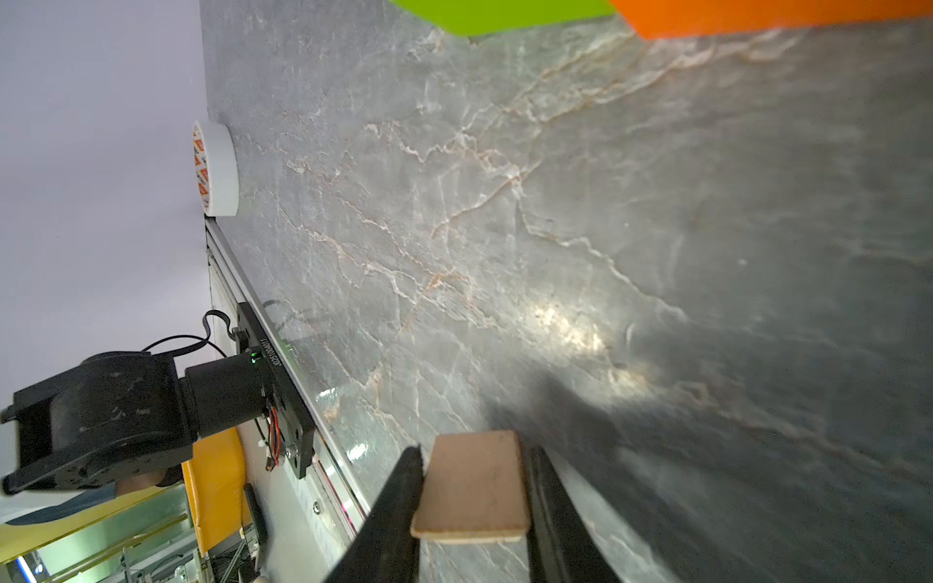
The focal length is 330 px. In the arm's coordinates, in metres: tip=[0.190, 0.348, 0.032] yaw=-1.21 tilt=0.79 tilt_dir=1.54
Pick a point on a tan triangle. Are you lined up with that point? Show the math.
Tan triangle: at (473, 488)
Going straight down, the gripper lands at: (470, 469)
Offset right in the image ≈ 0.009 m
Offset up in the image ≈ 0.005 m, ignoring height (the point only appears below the landing spot because of the viewpoint)
Image right, in the arm's axes = (cos(yaw), sin(yaw)) = (cos(-1.21), sin(-1.21)) = (0.353, -0.936)
Image up, in the arm's axes = (-sin(yaw), cos(yaw)) = (0.936, 0.353)
Move = offset right × image right + offset up × image up = 0.009 × (0.353, -0.936) + 0.005 × (0.936, 0.353) = (0.008, -0.007) m
New position = tip + move = (0.190, 0.348) + (0.008, -0.007) = (0.198, 0.341) m
Length of the move = √(0.008² + (-0.007)²) = 0.011 m
Lined up (within 0.02 m)? 0.011 < 0.02, so yes
